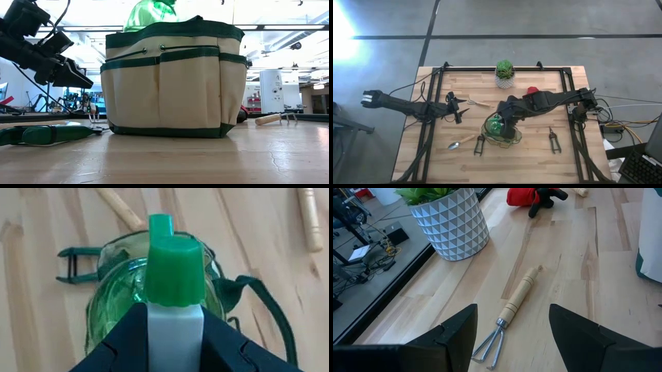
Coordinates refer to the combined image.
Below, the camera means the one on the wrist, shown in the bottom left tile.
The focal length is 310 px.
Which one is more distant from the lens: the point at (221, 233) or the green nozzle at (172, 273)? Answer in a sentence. I think the point at (221, 233).
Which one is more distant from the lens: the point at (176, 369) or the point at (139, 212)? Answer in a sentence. I think the point at (139, 212).
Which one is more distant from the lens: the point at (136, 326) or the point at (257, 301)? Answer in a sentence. I think the point at (257, 301).
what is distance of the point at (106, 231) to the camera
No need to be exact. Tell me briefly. Looks like 41 cm.
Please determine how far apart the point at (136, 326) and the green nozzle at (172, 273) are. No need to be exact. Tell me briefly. Best guess: 2 cm.
